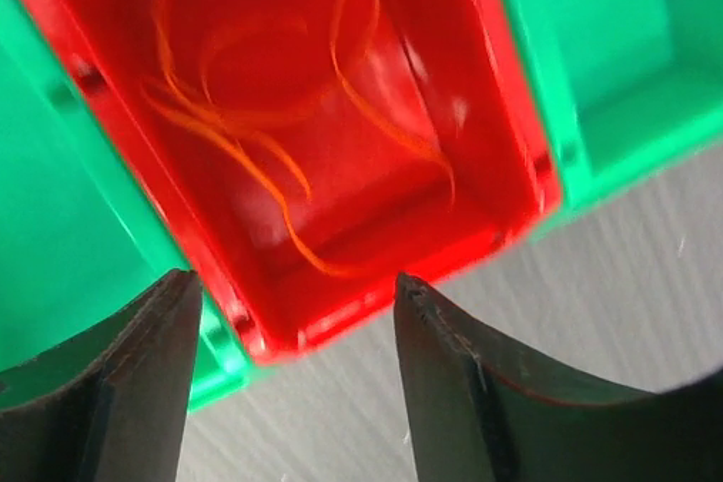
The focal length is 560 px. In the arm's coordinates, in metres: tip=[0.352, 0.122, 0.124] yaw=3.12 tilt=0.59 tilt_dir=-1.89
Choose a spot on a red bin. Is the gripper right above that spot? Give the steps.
Red bin: at (304, 16)
Going straight down, the gripper lands at: (250, 183)
Offset right in the picture ≈ 0.024 m
Offset up in the picture ≈ 0.070 m
Picture right, in the arm's axes = (cos(yaw), sin(yaw)) = (cos(3.12), sin(3.12)) = (-1.000, 0.022)
Picture up, in the arm's axes = (-sin(yaw), cos(yaw)) = (-0.022, -1.000)
Move = offset right * picture right + offset up * picture up = 0.024 * (-1.000, 0.022) + 0.070 * (-0.022, -1.000) = (-0.026, -0.069) m
Target = tip + move = (0.352, 0.122) + (-0.026, -0.069) = (0.326, 0.053) m
Distance to move = sqrt((-0.026)^2 + (-0.069)^2) = 0.074 m
Lined up (within 0.02 m)? 0.074 >= 0.02, so no
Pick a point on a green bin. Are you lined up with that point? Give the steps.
Green bin: at (3, 230)
Going straight down, the gripper lands at: (250, 183)
Offset right in the picture ≈ -0.106 m
Offset up in the picture ≈ -0.016 m
Picture right, in the arm's axes = (cos(yaw), sin(yaw)) = (cos(3.12), sin(3.12)) = (-1.000, 0.022)
Picture up, in the arm's axes = (-sin(yaw), cos(yaw)) = (-0.022, -1.000)
Move = offset right * picture right + offset up * picture up = -0.106 * (-1.000, 0.022) + (-0.016) * (-0.022, -1.000) = (0.106, 0.014) m
Target = tip + move = (0.352, 0.122) + (0.106, 0.014) = (0.458, 0.136) m
Distance to move = sqrt(0.106^2 + 0.014^2) = 0.107 m
Lined up (within 0.02 m)? 0.107 >= 0.02, so no
